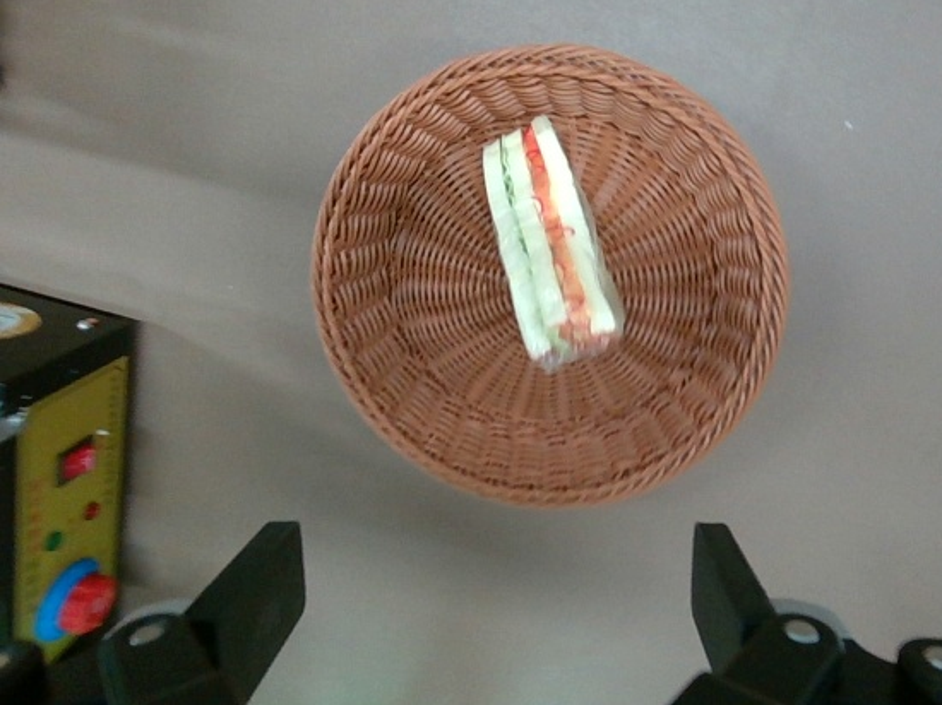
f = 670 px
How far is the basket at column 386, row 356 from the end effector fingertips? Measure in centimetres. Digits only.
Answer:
31.2
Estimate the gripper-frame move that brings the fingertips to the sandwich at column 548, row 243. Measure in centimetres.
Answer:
1.1 right, 6.0 up and 20.5 forward
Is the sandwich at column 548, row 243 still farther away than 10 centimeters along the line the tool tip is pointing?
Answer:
yes
